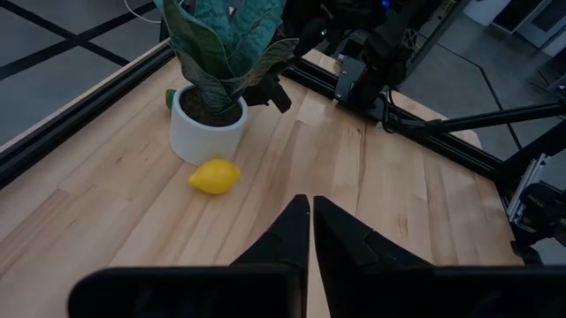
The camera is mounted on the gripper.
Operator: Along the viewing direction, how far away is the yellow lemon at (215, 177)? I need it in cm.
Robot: 35.3
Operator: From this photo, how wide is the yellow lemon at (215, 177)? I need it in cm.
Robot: 4.6
